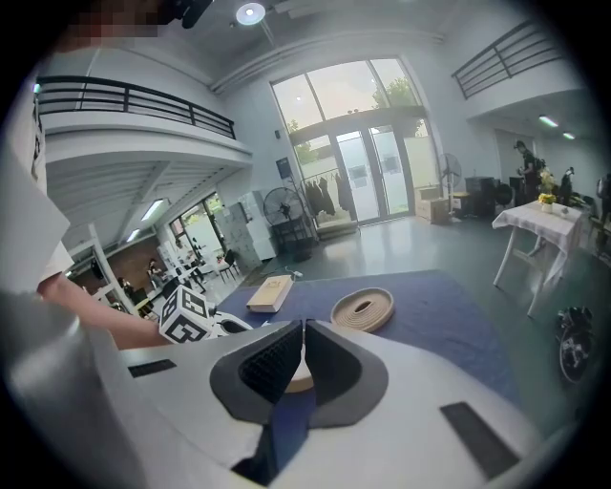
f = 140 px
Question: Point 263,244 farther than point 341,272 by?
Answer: roughly 1.30 m

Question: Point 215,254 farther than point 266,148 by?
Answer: roughly 1.40 m

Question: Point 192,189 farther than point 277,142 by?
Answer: roughly 0.48 m

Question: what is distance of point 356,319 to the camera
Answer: roughly 0.43 m

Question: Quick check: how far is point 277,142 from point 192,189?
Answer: roughly 2.76 m

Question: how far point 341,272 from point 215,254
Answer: roughly 4.19 m

